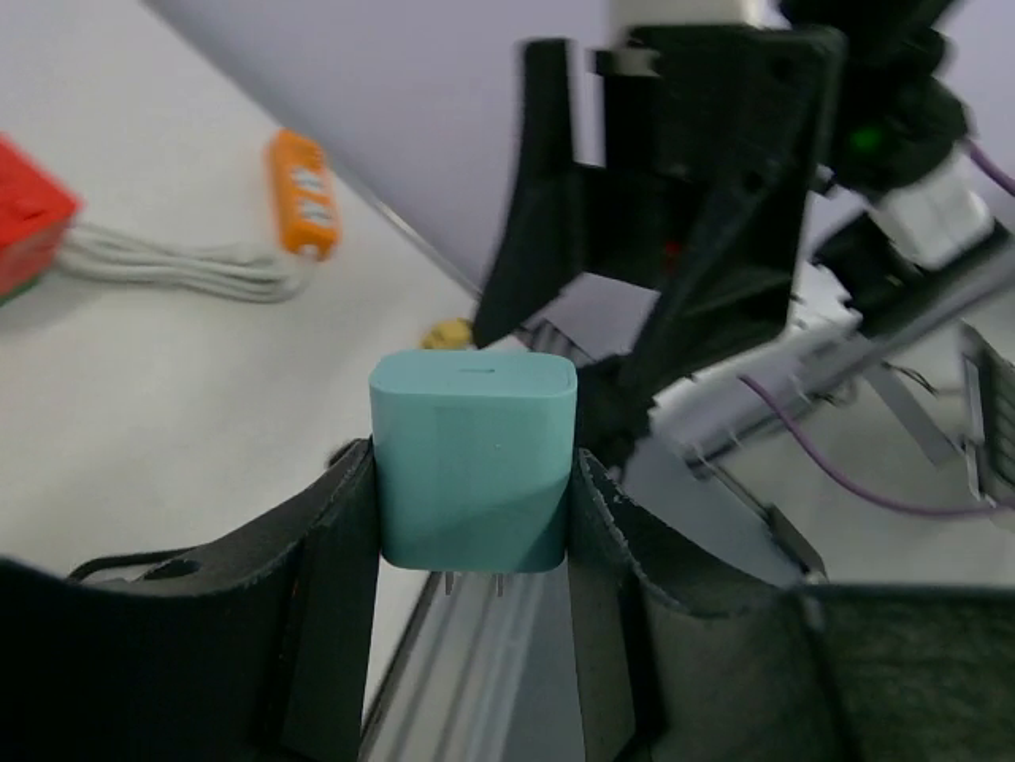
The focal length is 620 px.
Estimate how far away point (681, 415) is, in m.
0.91
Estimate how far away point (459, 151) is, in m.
0.77
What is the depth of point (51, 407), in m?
0.36
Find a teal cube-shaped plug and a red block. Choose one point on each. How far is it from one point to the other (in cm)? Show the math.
Teal cube-shaped plug: pixel (473, 427), depth ≈ 12.3 cm
Red block: pixel (37, 205), depth ≈ 32.8 cm
Offset in the image plane ≈ 26.5 cm
Depth offset = 32.8 − 12.3 = 20.5 cm
Total distance = √(offset in the image plane² + depth offset²) = √(26.5² + 20.5²) = 33.5 cm
